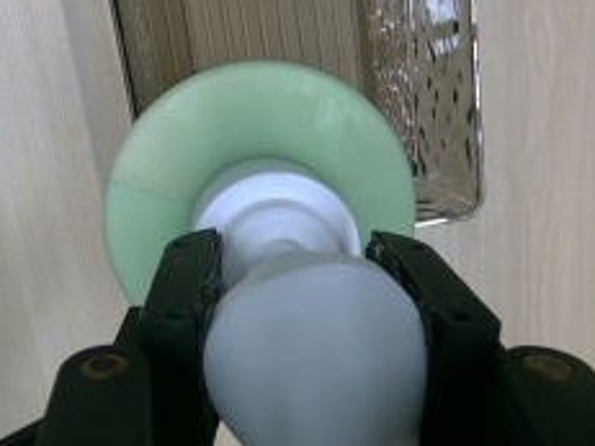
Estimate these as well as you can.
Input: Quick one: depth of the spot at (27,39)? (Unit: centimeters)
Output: 29.0 centimeters.
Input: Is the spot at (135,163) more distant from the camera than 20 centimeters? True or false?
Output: False.
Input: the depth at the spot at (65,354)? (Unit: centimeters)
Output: 33.2 centimeters.
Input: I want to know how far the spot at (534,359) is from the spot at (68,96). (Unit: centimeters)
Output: 28.6 centimeters.
